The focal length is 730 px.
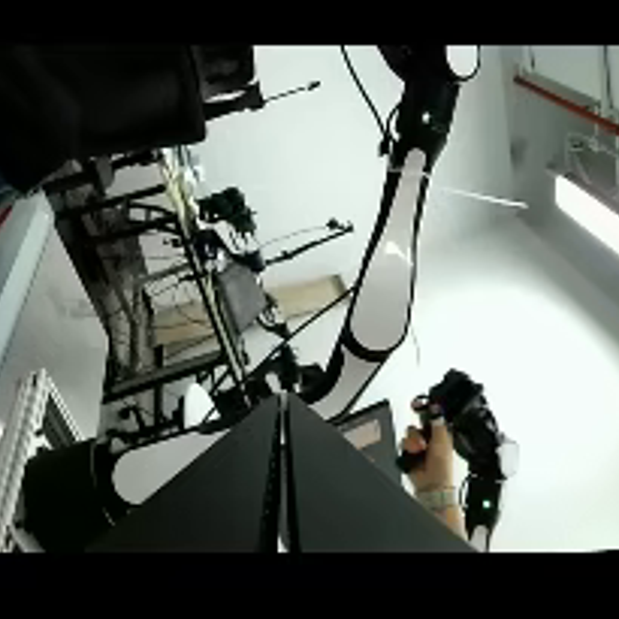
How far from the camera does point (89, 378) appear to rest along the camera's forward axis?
3.522 feet

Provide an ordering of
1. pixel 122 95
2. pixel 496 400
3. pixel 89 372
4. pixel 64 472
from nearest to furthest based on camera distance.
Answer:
pixel 64 472 → pixel 89 372 → pixel 122 95 → pixel 496 400

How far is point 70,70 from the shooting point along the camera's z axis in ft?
5.36

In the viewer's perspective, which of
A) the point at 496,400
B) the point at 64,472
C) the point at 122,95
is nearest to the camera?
the point at 64,472

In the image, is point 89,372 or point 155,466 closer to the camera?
point 155,466

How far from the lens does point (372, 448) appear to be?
184.8cm

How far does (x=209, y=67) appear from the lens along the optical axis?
5.605ft

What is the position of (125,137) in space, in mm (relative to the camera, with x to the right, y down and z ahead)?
(-434, -407, 1694)

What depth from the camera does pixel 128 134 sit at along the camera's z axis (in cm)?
169.0

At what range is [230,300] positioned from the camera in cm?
344.9

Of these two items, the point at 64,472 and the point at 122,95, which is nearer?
the point at 64,472

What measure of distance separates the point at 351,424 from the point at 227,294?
175.2 cm

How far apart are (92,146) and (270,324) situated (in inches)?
86.59

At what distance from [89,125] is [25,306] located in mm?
902

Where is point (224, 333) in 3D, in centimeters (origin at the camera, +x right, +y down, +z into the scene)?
(-37.4, 10.7, 319.5)

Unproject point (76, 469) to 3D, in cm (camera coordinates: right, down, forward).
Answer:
(-22.3, 15.4, 68.6)

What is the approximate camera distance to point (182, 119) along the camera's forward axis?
1.68 meters

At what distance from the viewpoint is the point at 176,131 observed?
169.3cm

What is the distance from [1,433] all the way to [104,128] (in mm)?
1118

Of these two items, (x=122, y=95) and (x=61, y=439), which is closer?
(x=61, y=439)

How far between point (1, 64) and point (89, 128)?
0.97m

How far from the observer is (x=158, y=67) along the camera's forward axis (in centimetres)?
163.6

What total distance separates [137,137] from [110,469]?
3.815 ft
